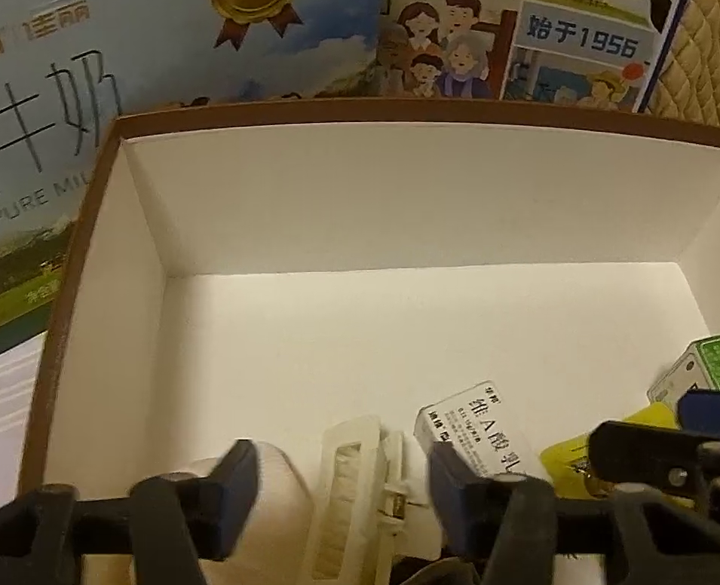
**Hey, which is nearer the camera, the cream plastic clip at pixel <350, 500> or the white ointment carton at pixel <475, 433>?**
The cream plastic clip

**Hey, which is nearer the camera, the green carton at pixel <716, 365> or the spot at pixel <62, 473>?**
The spot at pixel <62, 473>

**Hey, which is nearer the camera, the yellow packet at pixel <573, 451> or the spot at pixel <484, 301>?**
The yellow packet at pixel <573, 451>

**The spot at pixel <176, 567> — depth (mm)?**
Approximately 68 millimetres

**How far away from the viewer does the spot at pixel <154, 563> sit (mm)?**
Approximately 68 millimetres

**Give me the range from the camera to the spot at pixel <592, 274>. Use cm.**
Approximately 33.6 centimetres

